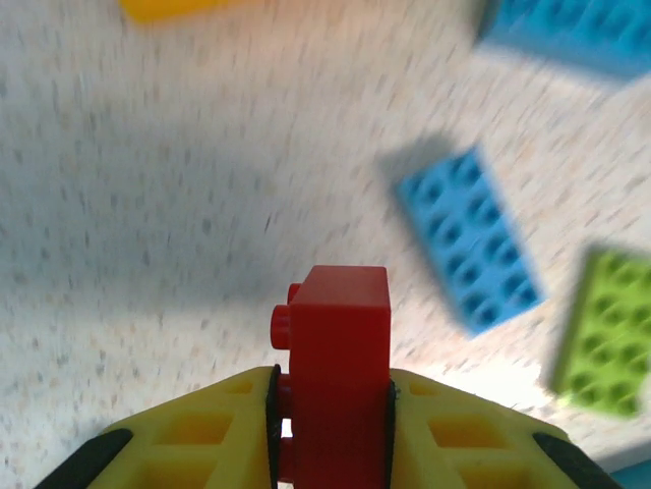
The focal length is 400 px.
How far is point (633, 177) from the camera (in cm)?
16.2
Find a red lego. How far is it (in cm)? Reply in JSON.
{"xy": [338, 326], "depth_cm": 7.8}
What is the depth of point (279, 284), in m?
0.162
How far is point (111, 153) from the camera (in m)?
0.158
